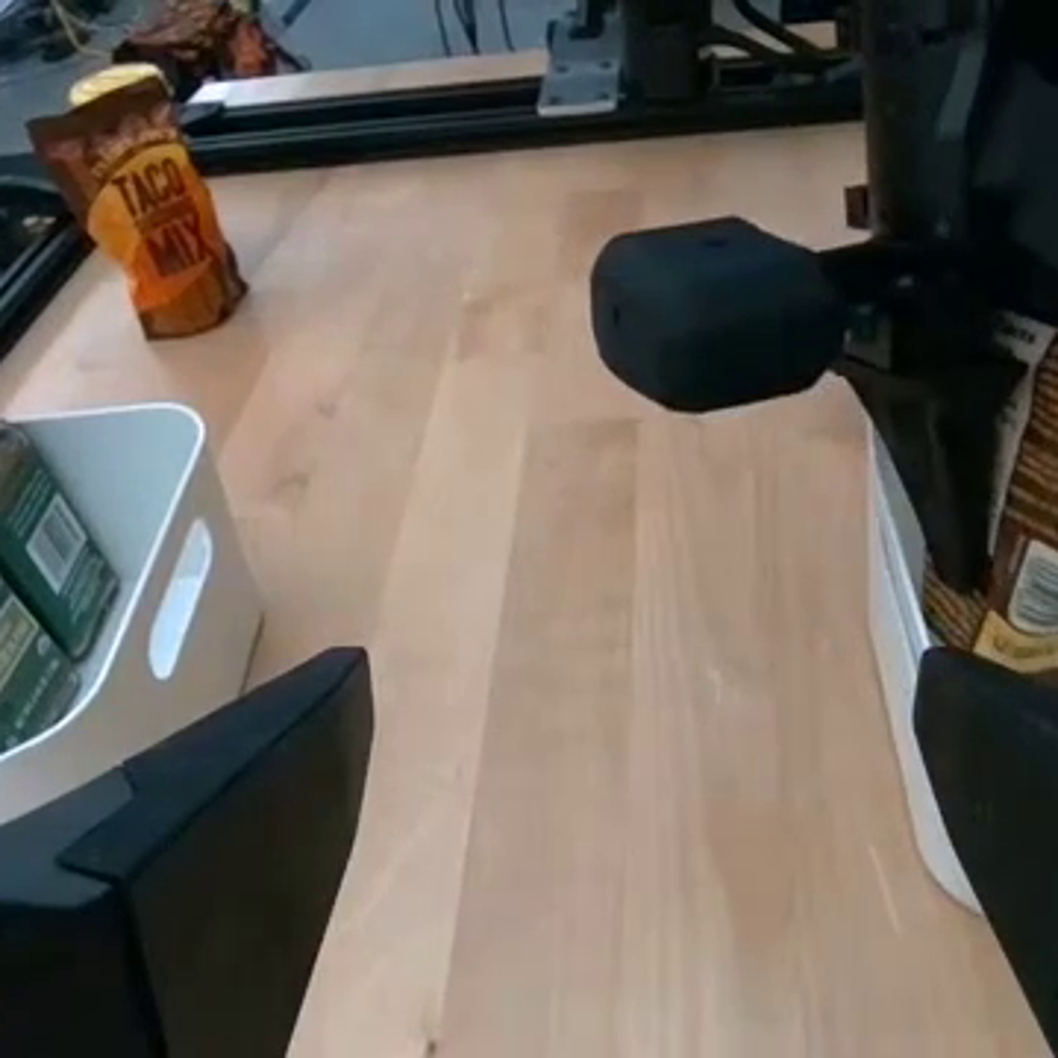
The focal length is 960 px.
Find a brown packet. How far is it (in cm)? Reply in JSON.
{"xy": [113, 148], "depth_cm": 44.9}
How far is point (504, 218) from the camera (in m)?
0.555
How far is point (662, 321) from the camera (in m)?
0.191
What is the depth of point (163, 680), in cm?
27.5
